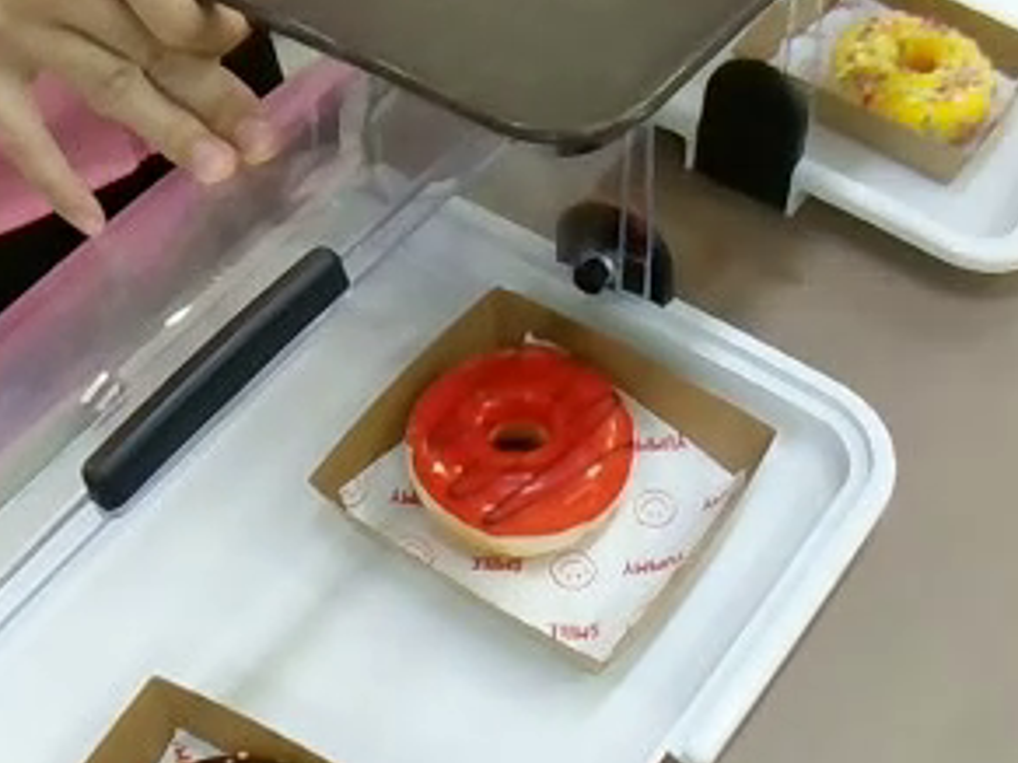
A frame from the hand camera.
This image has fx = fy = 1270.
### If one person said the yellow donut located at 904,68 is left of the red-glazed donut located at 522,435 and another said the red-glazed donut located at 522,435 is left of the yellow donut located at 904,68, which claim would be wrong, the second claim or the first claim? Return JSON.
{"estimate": "the first claim"}

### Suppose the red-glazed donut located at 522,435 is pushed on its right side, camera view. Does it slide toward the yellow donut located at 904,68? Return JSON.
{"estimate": "no"}

